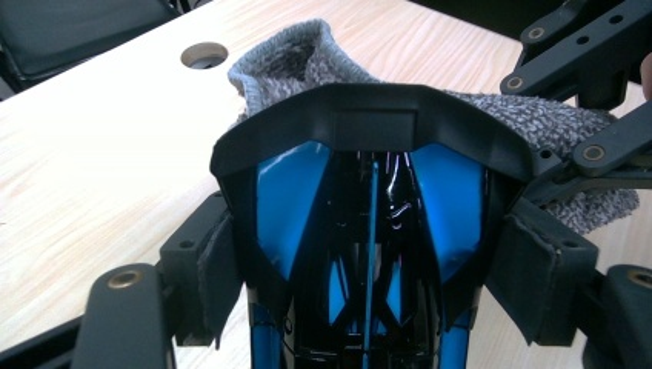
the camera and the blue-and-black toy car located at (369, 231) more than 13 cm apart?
nope
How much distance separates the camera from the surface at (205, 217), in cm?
8.0 cm
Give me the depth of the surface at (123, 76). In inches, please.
12.9 in
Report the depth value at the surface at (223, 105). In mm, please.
310 mm
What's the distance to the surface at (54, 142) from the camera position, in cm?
27.6 cm
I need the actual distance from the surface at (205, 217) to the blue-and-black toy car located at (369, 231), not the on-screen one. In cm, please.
3.9 cm
